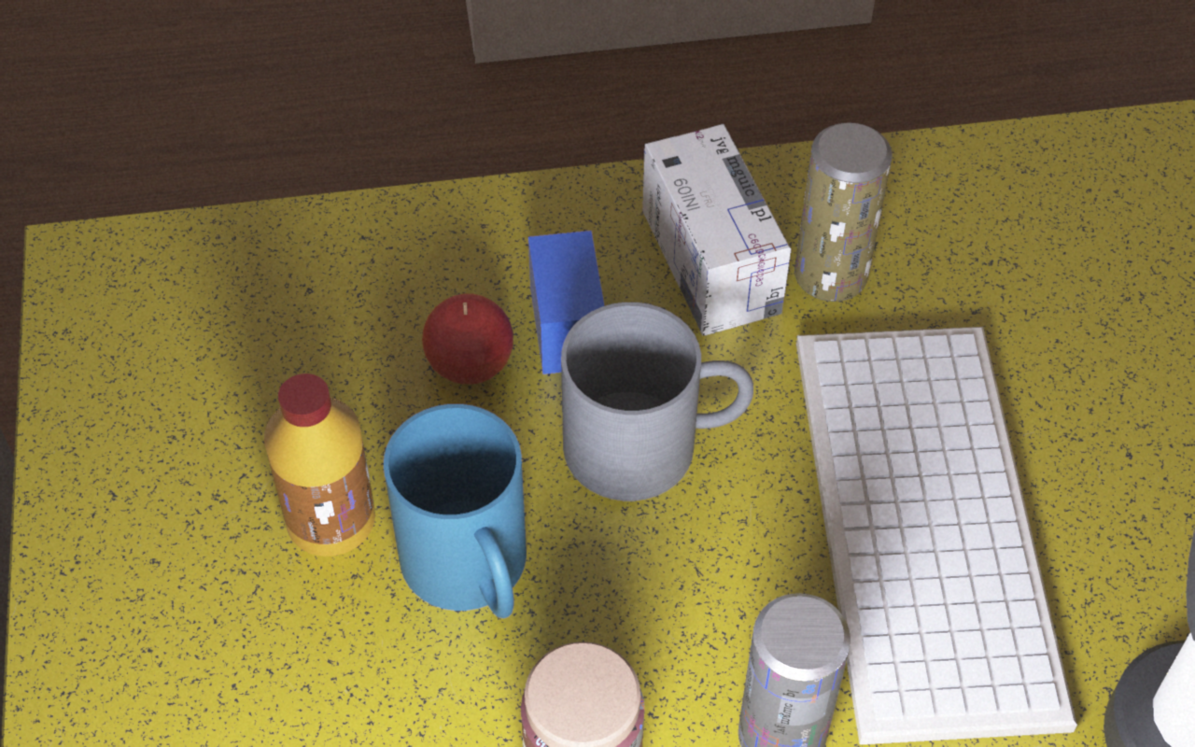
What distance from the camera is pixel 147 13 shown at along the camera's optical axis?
104.42 inches

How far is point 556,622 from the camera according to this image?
1.15 meters

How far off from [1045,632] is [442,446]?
1.282ft

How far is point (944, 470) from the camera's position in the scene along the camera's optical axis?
1.19m

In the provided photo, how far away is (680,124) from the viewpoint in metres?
2.53

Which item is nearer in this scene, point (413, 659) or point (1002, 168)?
point (413, 659)

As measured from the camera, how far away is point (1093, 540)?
3.879 ft

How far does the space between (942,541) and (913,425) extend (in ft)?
0.29

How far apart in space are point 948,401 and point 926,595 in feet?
0.50

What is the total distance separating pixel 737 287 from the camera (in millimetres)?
1245

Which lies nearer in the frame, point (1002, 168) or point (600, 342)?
point (600, 342)

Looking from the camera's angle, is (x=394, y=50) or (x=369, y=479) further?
(x=394, y=50)

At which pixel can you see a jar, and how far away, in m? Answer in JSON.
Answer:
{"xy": [583, 699], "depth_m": 0.985}

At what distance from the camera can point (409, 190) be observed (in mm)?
1357

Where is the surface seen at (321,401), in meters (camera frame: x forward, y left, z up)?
(1.074, 0.163, -0.016)

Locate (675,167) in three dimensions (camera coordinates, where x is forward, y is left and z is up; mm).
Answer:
(1274, -54, 144)

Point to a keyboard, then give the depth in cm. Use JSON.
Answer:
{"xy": [930, 539], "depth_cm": 116.3}

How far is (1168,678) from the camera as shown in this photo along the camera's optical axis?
1.05 m

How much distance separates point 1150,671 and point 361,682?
47.7 cm
